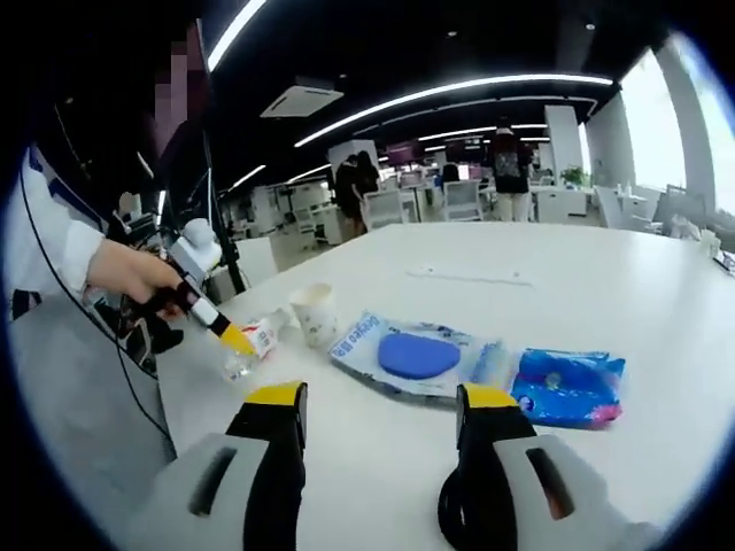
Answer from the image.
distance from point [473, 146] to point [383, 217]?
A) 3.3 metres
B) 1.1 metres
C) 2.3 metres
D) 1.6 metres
D) 1.6 metres
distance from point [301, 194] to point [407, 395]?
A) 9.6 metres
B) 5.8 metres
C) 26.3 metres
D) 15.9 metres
B) 5.8 metres
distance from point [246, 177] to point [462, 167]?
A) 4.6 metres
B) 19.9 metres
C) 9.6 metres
A) 4.6 metres
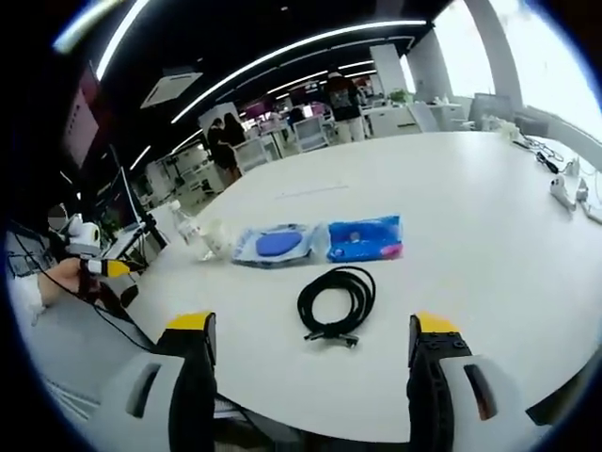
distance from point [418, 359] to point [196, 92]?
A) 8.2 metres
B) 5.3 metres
B) 5.3 metres
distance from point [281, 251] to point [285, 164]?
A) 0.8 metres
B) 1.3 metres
A) 0.8 metres
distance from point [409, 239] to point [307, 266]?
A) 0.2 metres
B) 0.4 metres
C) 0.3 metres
A) 0.2 metres
